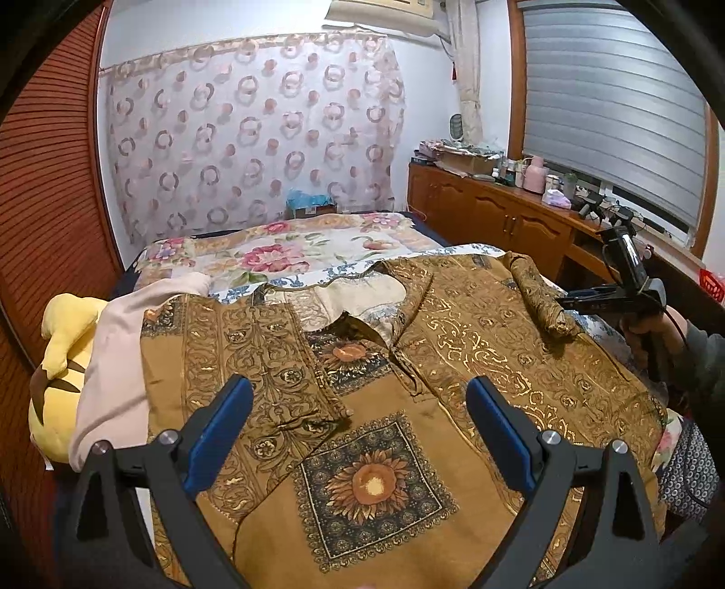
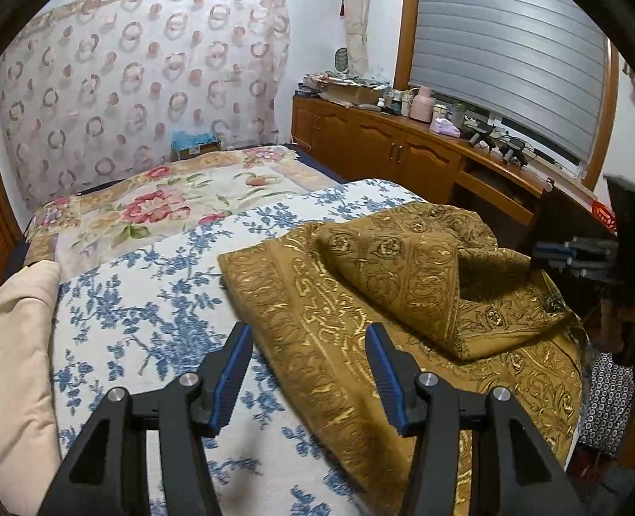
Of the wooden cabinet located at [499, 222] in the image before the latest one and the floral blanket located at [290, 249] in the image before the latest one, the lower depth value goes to the floral blanket.
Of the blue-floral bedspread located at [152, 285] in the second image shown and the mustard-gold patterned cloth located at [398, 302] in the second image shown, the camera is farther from the blue-floral bedspread.
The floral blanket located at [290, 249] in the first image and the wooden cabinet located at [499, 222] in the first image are 4 ft apart.
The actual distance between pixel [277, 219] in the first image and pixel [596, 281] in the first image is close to 7 ft.
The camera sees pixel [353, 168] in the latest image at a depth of 6 ft.
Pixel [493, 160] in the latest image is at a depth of 3 ft.
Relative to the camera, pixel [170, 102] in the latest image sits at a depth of 4 ft.
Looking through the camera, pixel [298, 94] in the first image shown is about 5 ft away.
